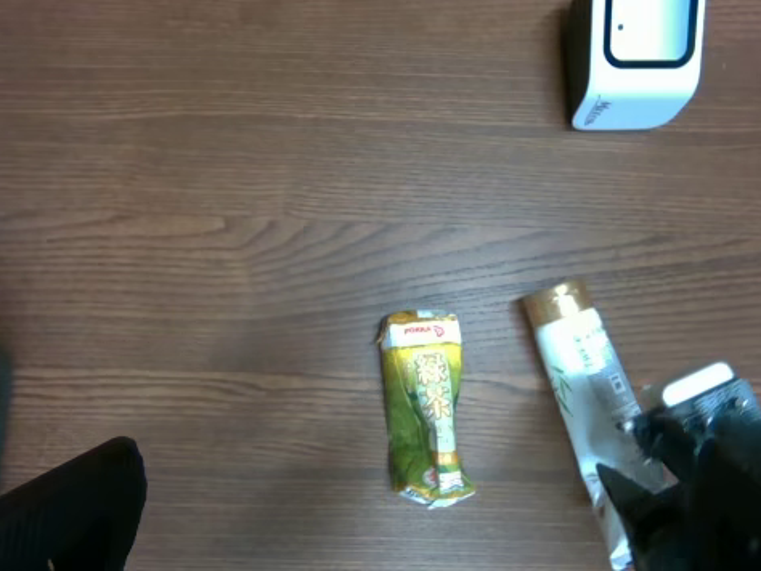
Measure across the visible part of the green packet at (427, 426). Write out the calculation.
Actual size ~ 13.6 cm
Edges: (417, 312), (435, 507)
Size in pixels = sqrt((435 - 417)**2 + (507 - 312)**2) = 196 px
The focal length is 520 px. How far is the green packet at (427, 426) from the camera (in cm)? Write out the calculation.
Depth = focal length * actual size / size in pixels = 520 * 13.6 / 196 = 36.1 cm
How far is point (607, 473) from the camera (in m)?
0.346
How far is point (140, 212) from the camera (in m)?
0.412
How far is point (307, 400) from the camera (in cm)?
40.1
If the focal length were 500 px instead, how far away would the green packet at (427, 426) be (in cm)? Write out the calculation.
Depth = focal length * actual size / size in pixels = 500 * 13.6 / 196 = 34.7 cm
